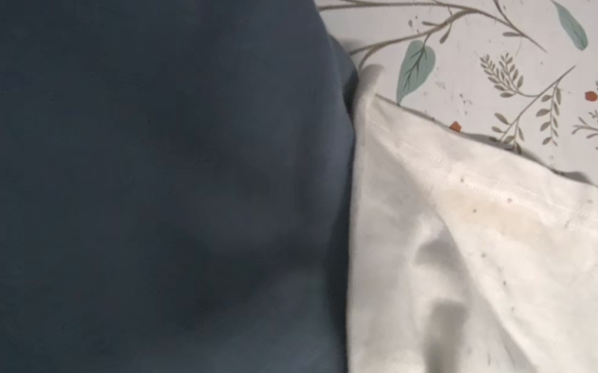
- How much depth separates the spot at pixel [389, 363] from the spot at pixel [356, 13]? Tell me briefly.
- The gap is 2.2 inches.
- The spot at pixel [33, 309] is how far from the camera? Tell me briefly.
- Around 4.9 inches.
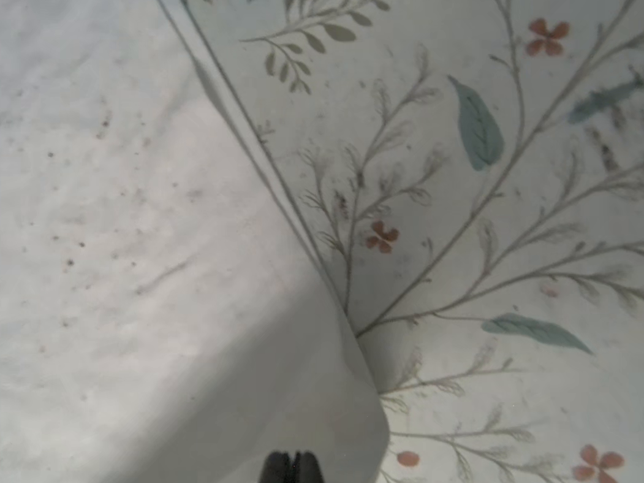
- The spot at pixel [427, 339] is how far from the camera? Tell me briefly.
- Around 6.3 inches.
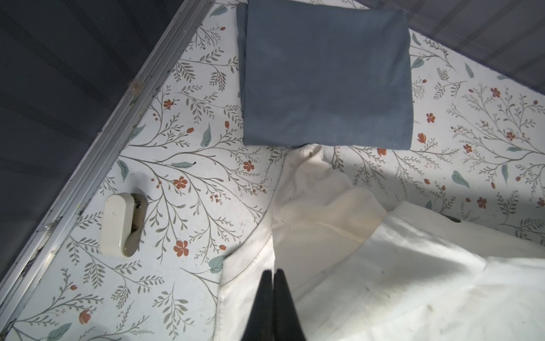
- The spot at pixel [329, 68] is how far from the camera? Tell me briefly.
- Around 11.2 inches.
